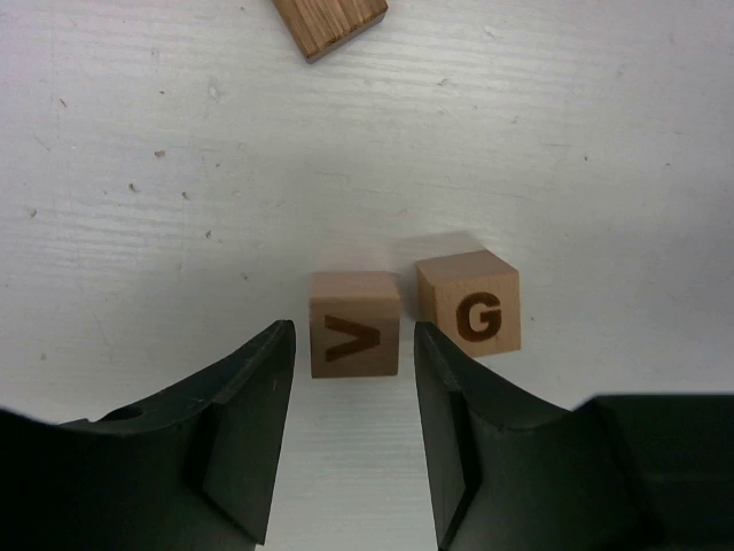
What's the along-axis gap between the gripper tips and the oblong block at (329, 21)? 67 millimetres
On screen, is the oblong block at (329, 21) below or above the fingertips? above
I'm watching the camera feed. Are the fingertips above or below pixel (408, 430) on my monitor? above
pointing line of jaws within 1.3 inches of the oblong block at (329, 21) no
